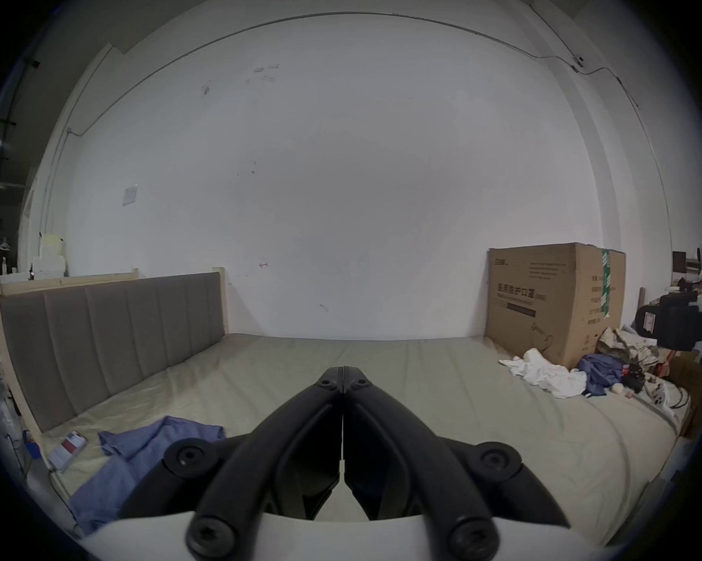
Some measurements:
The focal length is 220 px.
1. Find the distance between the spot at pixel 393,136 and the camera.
105.1 centimetres
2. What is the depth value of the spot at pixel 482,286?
110.7 centimetres
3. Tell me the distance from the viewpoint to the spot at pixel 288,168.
108.7 centimetres
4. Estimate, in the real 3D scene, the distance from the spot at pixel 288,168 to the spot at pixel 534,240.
155.9 centimetres
